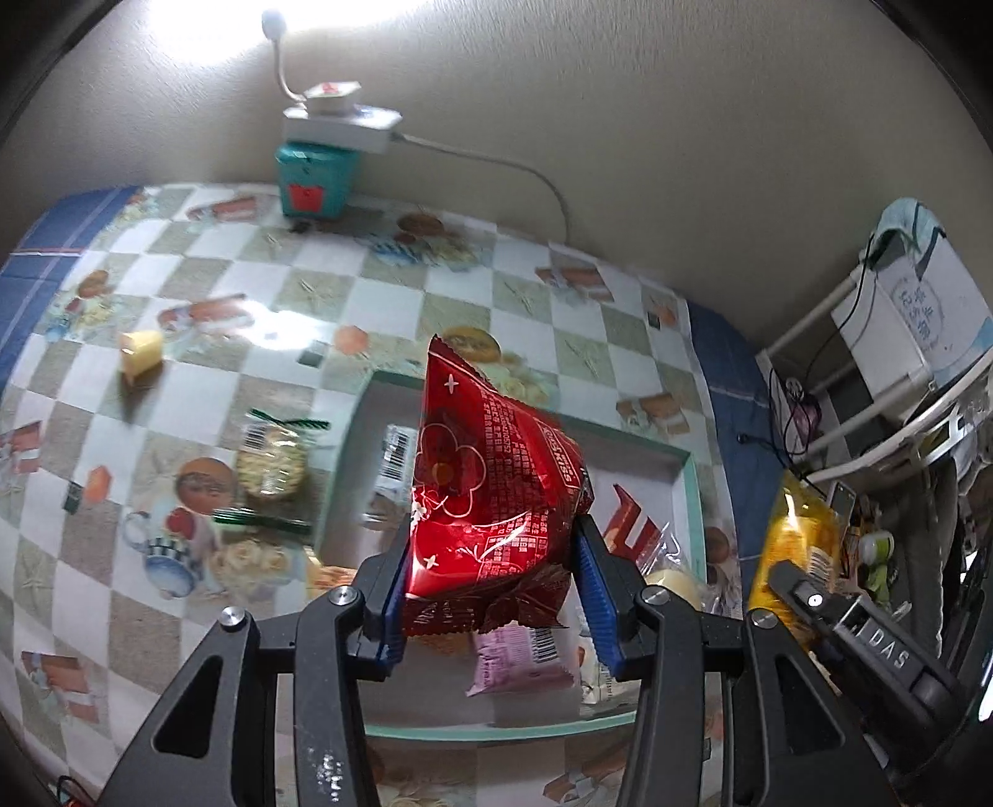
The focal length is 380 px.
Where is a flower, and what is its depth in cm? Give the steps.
Pixel: (446, 466)
Endpoints: (418, 447), (473, 491)
Apparent size = √((473 - 418)² + (491 - 447)²) = 70 px
Actual size ≈ 1.9 cm
Distance = focal length × actual size / apparent size = 380 × 1.9 / 70 = 10.3 cm
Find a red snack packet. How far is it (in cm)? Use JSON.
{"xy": [501, 483], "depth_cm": 10.1}
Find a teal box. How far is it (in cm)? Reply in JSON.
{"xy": [315, 175], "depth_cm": 27.9}
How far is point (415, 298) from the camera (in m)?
0.326
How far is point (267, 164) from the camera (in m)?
0.312
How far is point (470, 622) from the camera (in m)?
0.093
